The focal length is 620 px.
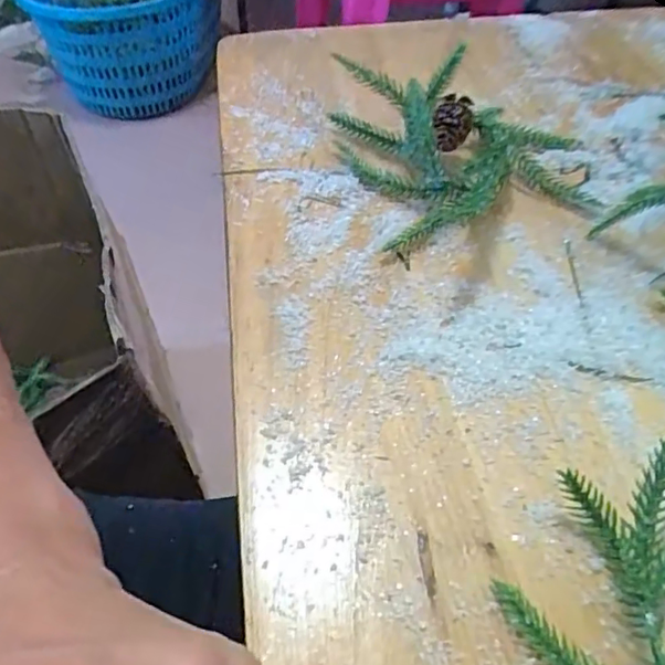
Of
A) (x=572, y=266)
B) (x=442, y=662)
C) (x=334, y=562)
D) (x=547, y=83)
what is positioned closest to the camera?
(x=442, y=662)

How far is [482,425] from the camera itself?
231mm

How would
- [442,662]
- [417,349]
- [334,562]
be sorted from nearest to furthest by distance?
[442,662]
[334,562]
[417,349]

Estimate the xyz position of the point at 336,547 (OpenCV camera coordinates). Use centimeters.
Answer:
(0.1, 7.1, 20.5)

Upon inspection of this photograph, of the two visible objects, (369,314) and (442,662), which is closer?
(442,662)

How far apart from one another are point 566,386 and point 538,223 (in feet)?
0.309

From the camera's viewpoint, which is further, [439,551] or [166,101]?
[166,101]

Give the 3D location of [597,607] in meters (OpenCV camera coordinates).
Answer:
(0.081, 0.084, 0.190)

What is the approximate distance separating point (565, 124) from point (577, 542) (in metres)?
0.246

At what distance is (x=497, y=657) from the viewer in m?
0.181

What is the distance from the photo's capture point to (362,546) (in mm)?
203

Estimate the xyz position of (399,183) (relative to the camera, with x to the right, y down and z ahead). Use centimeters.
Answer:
(3.4, -7.5, 31.3)

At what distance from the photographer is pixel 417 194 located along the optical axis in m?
0.306

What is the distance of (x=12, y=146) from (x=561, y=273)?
797 millimetres

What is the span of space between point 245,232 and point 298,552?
159mm

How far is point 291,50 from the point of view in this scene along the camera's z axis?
40.3 centimetres

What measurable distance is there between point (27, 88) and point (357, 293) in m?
1.932

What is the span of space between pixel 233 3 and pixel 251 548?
201.5 centimetres

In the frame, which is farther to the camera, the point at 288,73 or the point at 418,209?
the point at 288,73

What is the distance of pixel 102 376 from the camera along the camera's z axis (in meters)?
0.531

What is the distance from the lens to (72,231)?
879 millimetres

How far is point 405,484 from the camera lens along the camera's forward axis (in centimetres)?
21.8

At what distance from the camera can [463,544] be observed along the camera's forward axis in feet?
0.666
